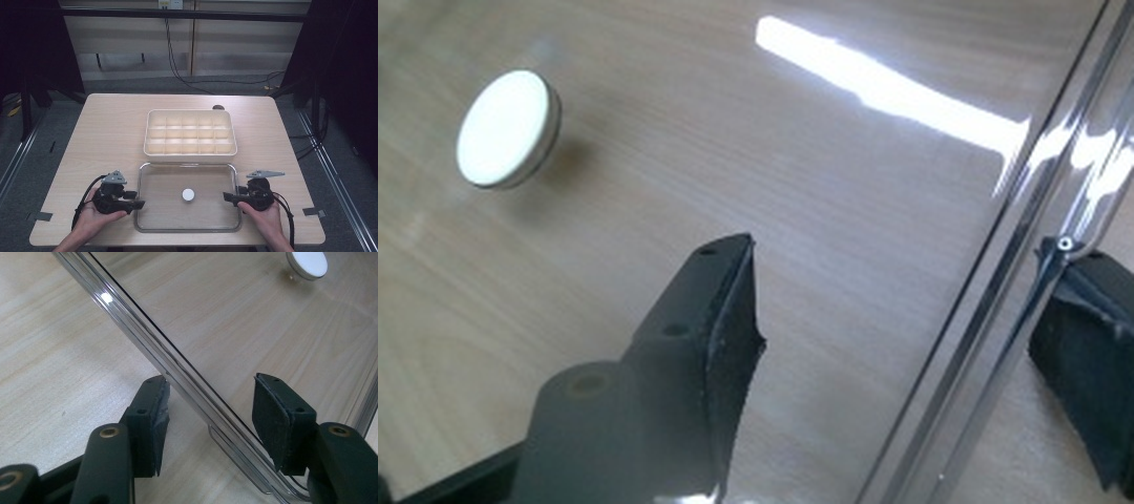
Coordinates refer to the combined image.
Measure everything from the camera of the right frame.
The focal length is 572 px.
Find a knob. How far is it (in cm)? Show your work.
Location: (510, 129)
Edge pixels: (463, 177), (552, 87)
Apparent size = sqrt((552 - 463)^2 + (177 - 87)^2) = 127 px
Real size ≈ 3.7 cm
Distance = focal length * real size / apparent size = 572 * 3.7 / 127 = 16.7 cm
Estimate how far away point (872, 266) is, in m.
0.128
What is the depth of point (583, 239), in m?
0.161
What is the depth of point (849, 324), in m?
0.124
